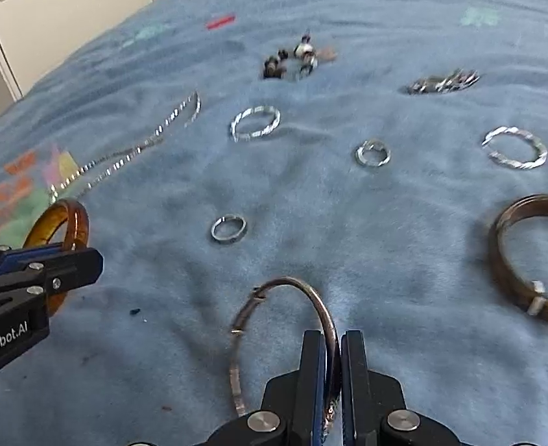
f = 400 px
For this photo, is the spot at pixel [223, 364] or the spot at pixel [4, 119] closer to the camera?
The spot at pixel [223, 364]
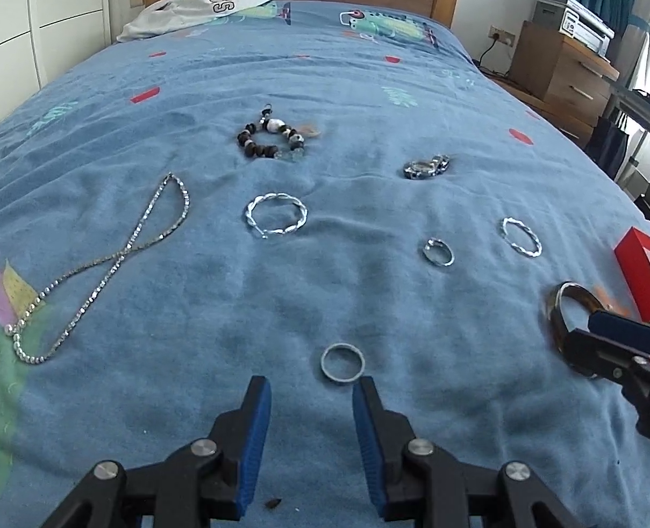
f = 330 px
For this photo, is the spot at pixel [332, 402] or the spot at pixel [379, 323] closer to the camera?
The spot at pixel [332, 402]
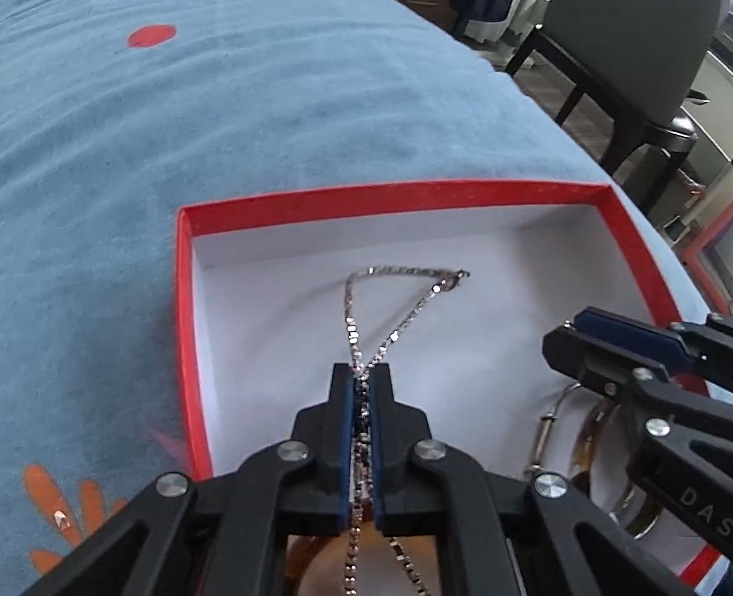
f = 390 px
For this photo, is the spot at pixel [558, 154] or the spot at pixel [497, 41] closer to the camera?
The spot at pixel [558, 154]
